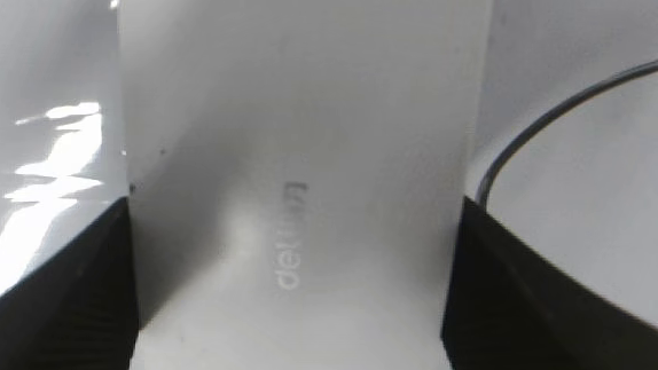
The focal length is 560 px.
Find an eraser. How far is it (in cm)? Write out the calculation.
Location: (303, 67)
Edge pixels: (125, 135), (472, 135)
Apparent size = 472 - 125 = 347 px
True size: about 5.9 cm
Distance = focal length * true size / apparent size = 560 * 5.9 / 347 = 9.5 cm
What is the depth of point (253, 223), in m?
0.100
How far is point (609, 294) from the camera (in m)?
0.171
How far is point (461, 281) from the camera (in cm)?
10.0
